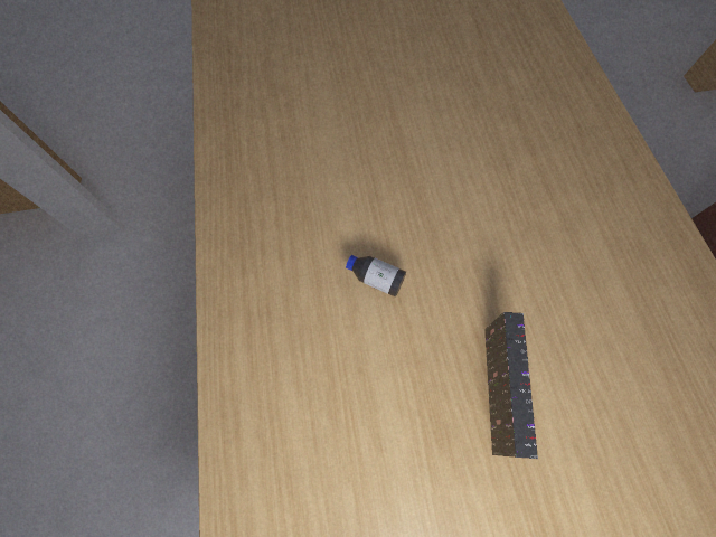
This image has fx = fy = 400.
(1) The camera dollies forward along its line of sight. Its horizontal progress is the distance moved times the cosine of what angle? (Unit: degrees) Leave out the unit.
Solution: 66
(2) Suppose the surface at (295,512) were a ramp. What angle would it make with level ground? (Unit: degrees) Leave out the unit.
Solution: 0
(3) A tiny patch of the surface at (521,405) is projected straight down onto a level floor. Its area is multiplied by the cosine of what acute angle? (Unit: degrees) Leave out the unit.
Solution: 0
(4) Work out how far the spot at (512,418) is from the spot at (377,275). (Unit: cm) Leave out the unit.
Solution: 33.1
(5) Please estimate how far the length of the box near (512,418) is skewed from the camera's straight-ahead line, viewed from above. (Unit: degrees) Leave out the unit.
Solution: 5
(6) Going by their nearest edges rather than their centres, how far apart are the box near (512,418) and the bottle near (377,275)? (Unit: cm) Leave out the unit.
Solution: 18.1
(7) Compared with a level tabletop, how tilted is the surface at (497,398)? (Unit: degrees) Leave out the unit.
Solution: 90
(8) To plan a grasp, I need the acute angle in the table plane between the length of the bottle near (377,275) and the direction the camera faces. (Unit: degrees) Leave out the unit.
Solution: 63
